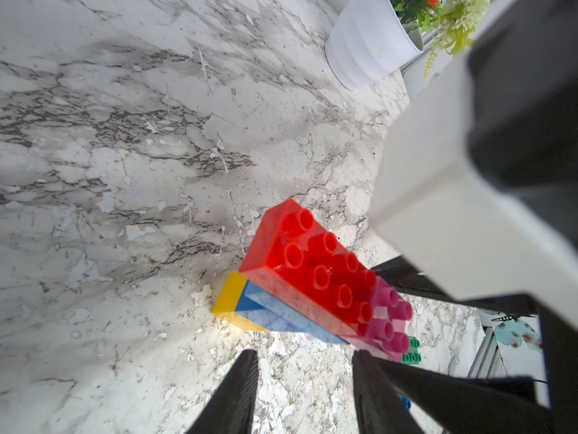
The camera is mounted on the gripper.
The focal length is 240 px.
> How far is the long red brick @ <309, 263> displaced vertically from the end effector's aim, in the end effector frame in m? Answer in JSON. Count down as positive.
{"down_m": -0.029}
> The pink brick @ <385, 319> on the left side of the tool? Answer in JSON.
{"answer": false}
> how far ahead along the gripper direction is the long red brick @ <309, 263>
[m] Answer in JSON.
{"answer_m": 0.019}
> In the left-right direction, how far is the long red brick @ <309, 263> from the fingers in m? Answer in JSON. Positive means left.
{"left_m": -0.003}
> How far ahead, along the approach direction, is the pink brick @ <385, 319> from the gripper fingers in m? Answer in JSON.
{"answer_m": 0.025}
